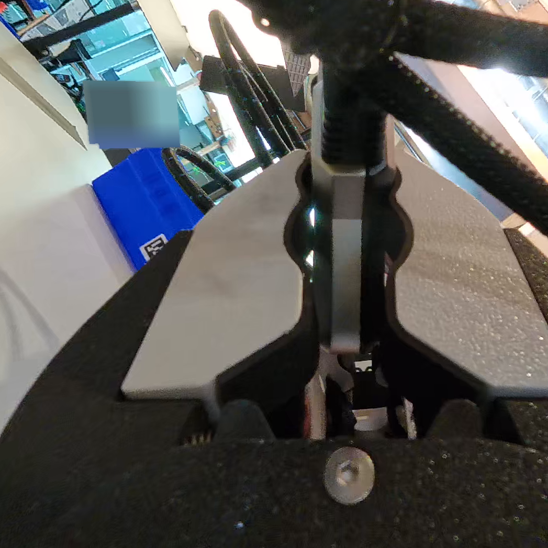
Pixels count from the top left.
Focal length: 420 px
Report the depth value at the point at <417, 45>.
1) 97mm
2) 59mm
2

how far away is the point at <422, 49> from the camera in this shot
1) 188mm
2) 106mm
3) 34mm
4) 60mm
4

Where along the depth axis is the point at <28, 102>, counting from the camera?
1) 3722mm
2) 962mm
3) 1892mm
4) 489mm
4

